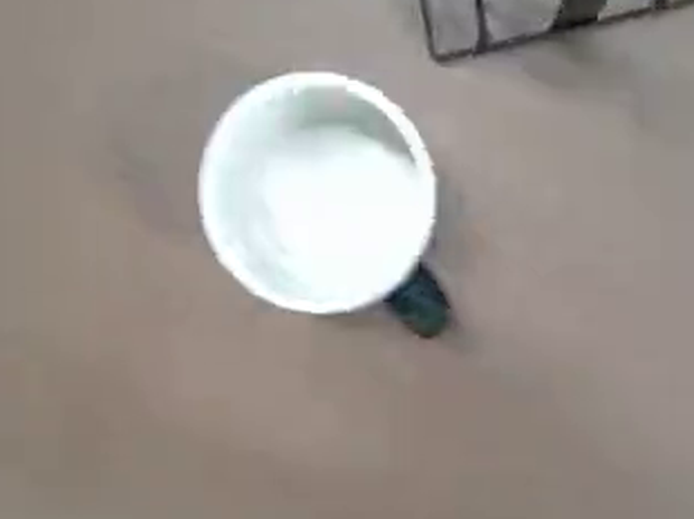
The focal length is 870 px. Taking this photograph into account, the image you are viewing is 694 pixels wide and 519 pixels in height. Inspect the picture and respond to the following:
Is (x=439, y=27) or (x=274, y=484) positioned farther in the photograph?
(x=274, y=484)

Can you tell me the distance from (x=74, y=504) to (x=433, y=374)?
0.716 feet

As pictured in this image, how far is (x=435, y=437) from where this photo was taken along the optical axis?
0.440 meters

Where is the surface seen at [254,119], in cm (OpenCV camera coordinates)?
(-3.9, -5.8, 36.6)

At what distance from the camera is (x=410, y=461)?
17.47 inches

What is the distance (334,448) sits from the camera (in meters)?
0.450

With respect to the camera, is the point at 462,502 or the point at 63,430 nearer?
the point at 462,502

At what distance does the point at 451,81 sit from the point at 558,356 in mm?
143

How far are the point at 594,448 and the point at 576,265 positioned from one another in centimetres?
9.2

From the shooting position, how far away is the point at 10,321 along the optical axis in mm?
473

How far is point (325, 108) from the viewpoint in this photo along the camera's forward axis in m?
0.394

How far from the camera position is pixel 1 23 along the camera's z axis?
45.7 centimetres

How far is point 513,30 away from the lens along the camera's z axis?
41.6cm

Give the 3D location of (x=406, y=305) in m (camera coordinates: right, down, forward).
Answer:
(0.027, 0.022, 0.402)

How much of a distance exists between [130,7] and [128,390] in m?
0.200

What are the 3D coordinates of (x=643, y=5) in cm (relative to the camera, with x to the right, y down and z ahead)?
(13.4, -11.4, 40.6)

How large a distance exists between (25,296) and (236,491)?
15.8 centimetres

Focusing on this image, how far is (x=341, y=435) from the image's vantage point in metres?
0.449

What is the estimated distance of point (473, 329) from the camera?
432 millimetres

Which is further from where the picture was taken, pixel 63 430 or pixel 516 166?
pixel 63 430

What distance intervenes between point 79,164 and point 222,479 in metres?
0.185
